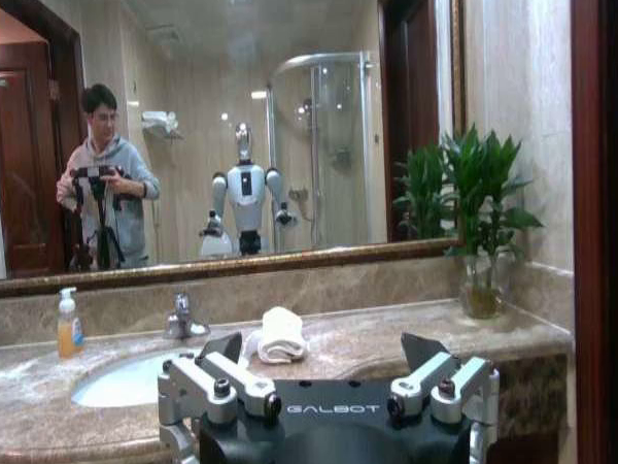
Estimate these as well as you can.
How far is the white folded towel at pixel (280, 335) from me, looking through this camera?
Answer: It's about 33.3 in away.
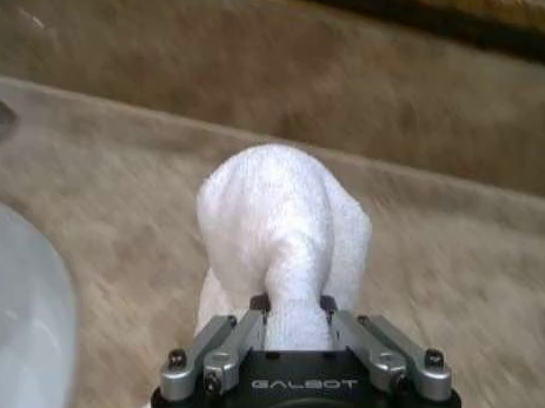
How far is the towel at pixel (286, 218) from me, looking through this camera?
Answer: It's about 8.0 in away.
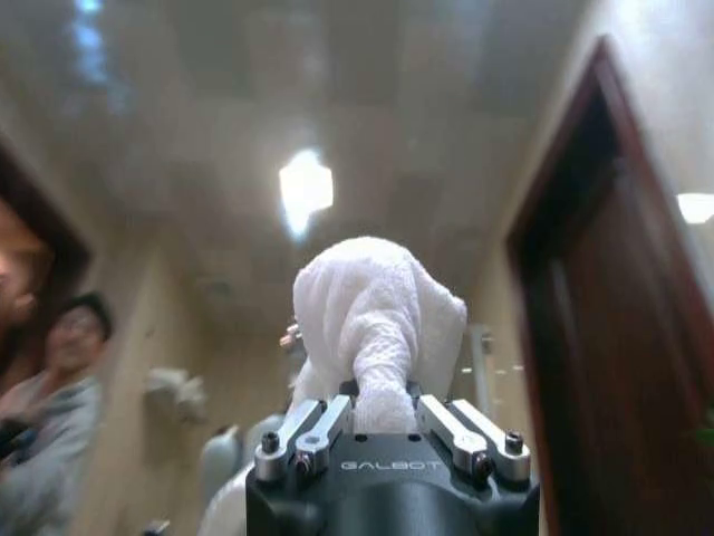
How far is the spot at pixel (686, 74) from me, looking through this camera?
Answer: It's about 30.9 in away.
